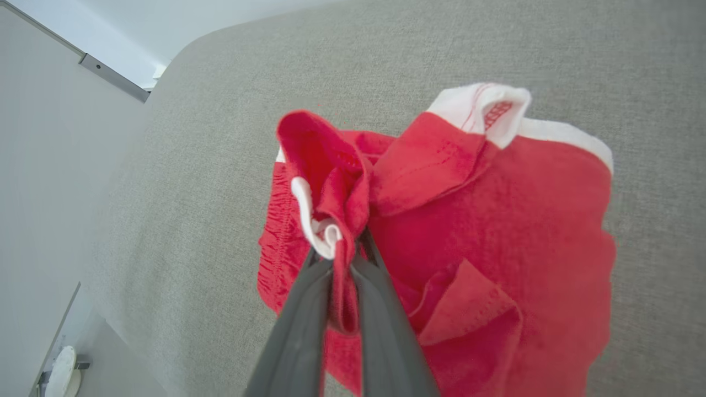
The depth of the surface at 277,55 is 33.6 centimetres.
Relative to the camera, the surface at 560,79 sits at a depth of 16.8 centimetres.
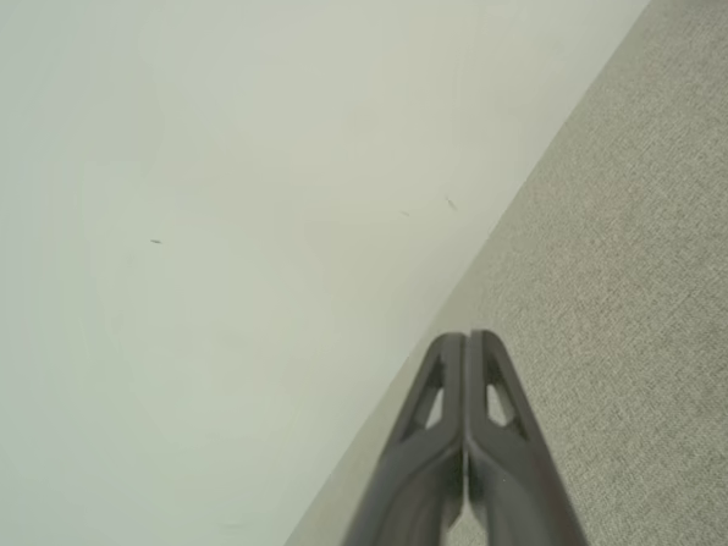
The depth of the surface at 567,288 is 31.7 centimetres.
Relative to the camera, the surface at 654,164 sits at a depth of 29.5 centimetres.
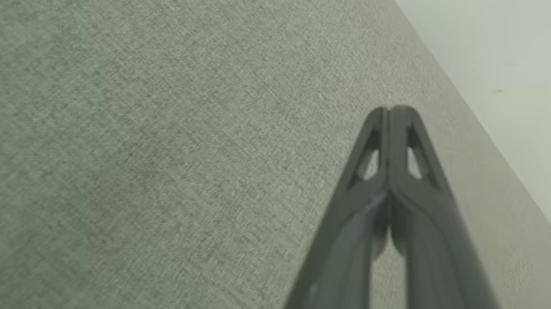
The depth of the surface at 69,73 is 17.9 centimetres.
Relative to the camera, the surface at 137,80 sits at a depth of 19.7 centimetres.
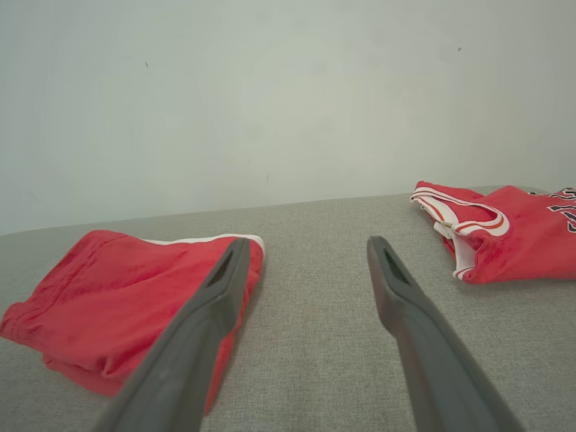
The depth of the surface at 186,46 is 57.5 centimetres.
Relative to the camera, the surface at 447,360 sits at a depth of 5.9 centimetres.
